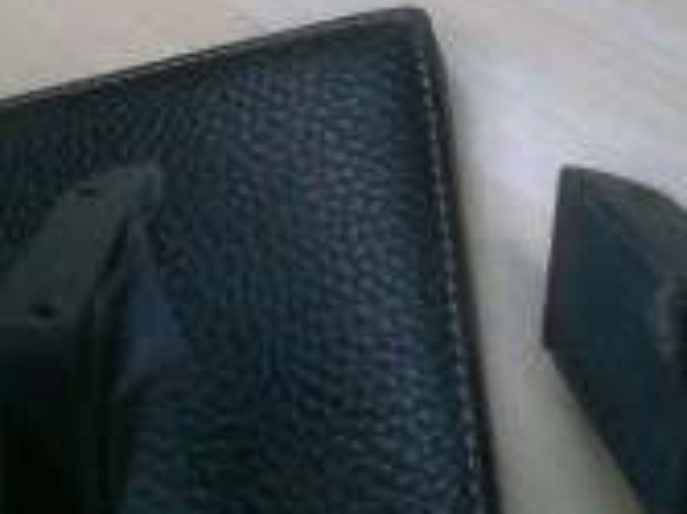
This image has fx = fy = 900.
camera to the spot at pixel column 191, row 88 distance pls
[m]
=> approx. 0.142 m
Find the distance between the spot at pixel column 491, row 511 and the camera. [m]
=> approx. 0.110 m
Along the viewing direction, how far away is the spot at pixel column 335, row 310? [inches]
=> approx. 4.8 in
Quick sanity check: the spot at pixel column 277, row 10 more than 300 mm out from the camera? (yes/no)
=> no
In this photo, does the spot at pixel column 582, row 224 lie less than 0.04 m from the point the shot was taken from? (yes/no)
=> no
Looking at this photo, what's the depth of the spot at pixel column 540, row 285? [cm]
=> approx. 12.7 cm
